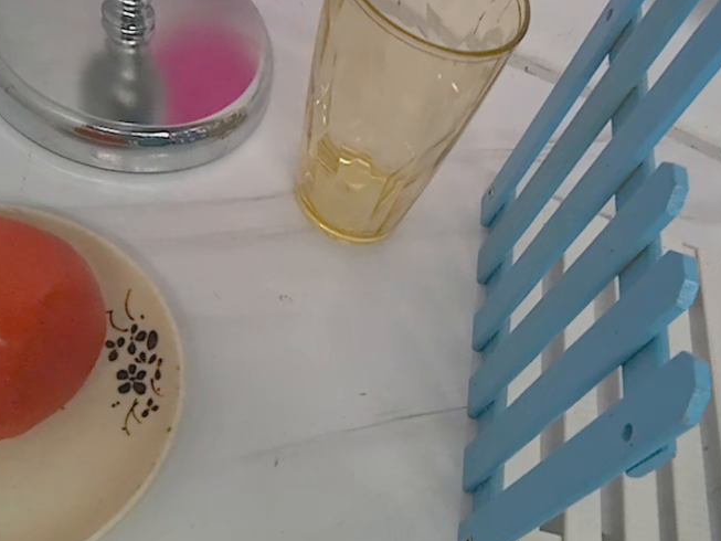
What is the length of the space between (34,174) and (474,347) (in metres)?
0.227

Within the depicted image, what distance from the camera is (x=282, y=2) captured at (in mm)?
469

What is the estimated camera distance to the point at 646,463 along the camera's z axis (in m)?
0.223

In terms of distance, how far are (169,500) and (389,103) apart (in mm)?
176

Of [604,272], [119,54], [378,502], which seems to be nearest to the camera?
[604,272]

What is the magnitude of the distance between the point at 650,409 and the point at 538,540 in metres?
0.129

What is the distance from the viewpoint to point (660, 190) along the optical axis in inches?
9.89

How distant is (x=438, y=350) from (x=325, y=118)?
0.408 feet

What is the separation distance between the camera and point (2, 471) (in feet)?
0.946

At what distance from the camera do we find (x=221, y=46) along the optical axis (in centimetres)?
40.8

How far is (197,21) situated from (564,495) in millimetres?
298

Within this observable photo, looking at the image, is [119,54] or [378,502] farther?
[119,54]

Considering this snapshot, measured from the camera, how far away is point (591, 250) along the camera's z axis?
0.285m

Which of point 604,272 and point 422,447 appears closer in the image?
point 604,272

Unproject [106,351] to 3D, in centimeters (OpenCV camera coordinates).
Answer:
(-10.6, 3.3, 32.4)

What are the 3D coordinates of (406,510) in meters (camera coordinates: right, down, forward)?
(0.023, 0.102, 0.331)

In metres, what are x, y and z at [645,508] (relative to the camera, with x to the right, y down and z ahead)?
(0.143, 0.111, 0.355)

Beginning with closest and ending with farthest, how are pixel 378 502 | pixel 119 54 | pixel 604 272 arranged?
pixel 604 272 < pixel 378 502 < pixel 119 54

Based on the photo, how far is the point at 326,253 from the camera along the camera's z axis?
0.389 meters

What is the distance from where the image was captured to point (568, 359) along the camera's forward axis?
0.280 metres

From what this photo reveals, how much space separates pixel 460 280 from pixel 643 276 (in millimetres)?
166

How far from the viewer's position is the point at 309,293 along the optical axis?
0.374m
